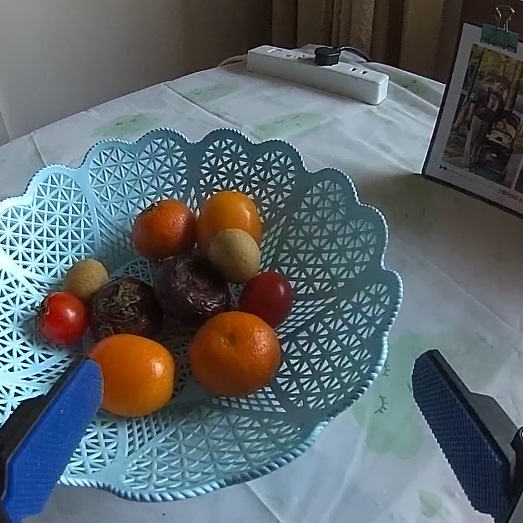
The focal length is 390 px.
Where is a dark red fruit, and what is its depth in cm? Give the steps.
Position in the image: (269, 297)
Endpoints: (245, 283), (291, 308)
Size in the image = sqrt((291 - 245)^2 + (308 - 283)^2) = 52 px
True size: about 2.6 cm
Distance = focal length * true size / size in the image = 390 * 2.6 / 52 = 19.5 cm
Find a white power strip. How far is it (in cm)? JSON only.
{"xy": [318, 73], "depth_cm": 43.4}
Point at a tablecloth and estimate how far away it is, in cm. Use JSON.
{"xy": [513, 334], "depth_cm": 19.6}
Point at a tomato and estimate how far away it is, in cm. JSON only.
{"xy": [63, 316], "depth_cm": 17.3}
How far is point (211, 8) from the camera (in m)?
0.699
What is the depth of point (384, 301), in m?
0.152
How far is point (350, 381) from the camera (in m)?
0.132
